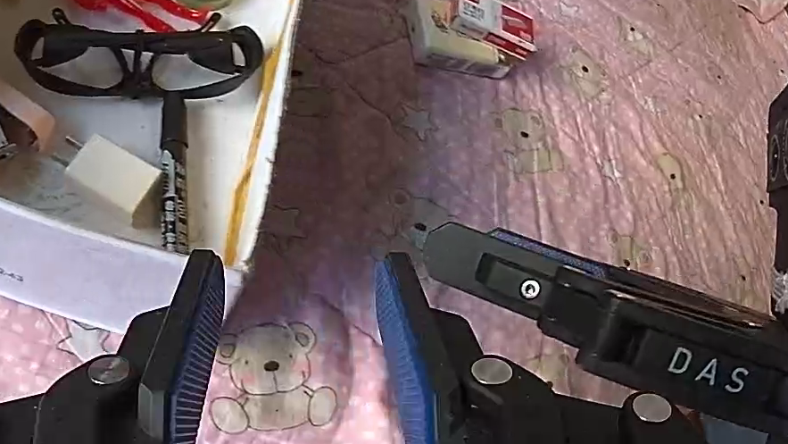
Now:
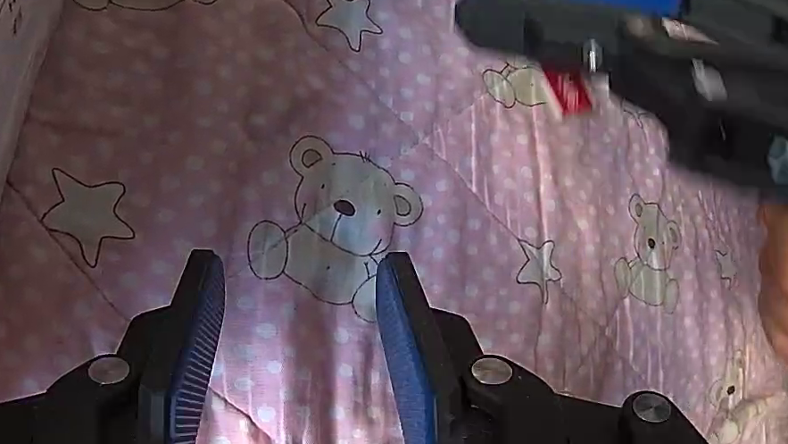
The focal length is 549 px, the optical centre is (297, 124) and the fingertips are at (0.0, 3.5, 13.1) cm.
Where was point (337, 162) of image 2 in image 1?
[415, 202]
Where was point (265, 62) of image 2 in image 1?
[374, 147]
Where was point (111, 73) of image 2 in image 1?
[290, 151]
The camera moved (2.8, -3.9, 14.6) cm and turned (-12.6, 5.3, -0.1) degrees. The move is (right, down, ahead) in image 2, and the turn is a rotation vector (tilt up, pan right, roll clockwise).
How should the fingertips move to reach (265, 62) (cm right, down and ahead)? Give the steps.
Match in image 1: (374, 147)
Lens distortion: small
With the camera's turn undone = (374, 147) rotated by (12.6, -5.3, 0.1) degrees = (323, 26)
Parallax in x = 323 - 265 = 58 px
Pixels from centre = 323 - 297 = 26 px
Depth = (focal length · move right - pixels from centre · move ahead) / parallax = (549 · 2.8 - 26 · 14.6) / 58 = (1537.2 - 379.6) / 58 = 1157.6 / 58 = 20.0 cm
Right of the camera = (x - centre x) · depth / focal length = (265 - 297) · 20.0 / 549 = -1.2 cm
Down from the camera = (y - centre y) · depth / focal length = (62 - 124) · 20.0 / 549 = -2.3 cm
From the fingertips = (right, down, depth) - fingertips = (-1.2, -2.3, 20.0) - (0.0, 3.5, 13.1) = (-1.2, -5.8, 6.9) cm
Between the fingers? no
